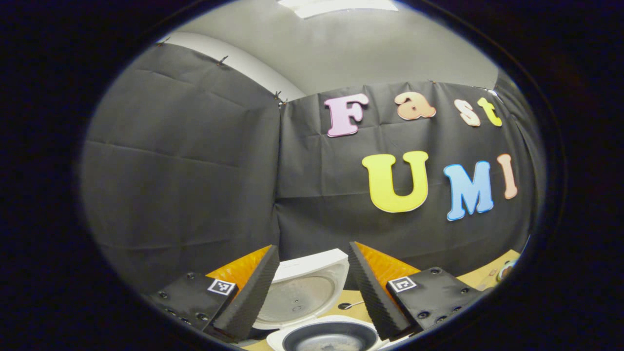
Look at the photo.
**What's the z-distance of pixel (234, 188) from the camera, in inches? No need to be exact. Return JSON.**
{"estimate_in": 28}

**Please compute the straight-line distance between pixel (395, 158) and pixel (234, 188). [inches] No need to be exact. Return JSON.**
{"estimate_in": 33}

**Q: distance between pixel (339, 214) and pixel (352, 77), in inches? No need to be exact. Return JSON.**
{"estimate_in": 100}

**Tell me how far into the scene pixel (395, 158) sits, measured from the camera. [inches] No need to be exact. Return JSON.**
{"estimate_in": 29}

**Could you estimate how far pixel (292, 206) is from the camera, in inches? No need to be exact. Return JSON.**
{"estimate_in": 35}

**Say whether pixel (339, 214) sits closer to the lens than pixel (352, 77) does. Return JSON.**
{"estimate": true}

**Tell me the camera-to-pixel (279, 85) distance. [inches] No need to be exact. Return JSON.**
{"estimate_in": 81}

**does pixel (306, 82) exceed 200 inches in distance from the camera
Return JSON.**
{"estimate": false}

